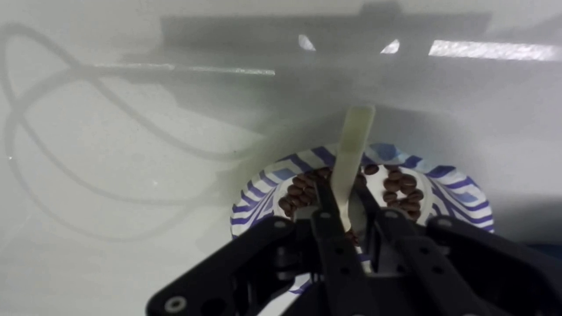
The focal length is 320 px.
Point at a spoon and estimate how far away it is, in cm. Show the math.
Location: (356, 131)
Edge pixels: (335, 162), (359, 168)
Span in pixels = sqrt((359 - 335)^2 + (168 - 162)^2) = 25 px
Actual span ≈ 1.2 cm
Distance = focal length * actual span / span in pixels = 320 * 1.2 / 25 = 15.4 cm
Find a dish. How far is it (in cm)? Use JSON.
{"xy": [458, 180], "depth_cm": 16.0}
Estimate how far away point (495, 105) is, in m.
0.162
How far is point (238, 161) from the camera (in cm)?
20.4
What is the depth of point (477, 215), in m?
0.171
